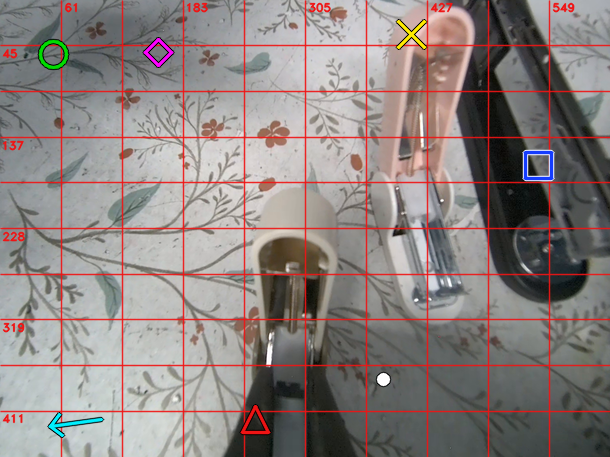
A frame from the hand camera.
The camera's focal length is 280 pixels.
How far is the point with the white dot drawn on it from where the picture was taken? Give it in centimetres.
around 12.1 cm

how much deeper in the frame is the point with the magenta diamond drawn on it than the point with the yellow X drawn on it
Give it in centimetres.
around 8.5 cm

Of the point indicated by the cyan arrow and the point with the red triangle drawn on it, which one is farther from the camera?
the point indicated by the cyan arrow

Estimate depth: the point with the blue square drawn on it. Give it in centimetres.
around 12.2 cm

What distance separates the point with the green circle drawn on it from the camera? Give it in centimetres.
around 17.2 cm

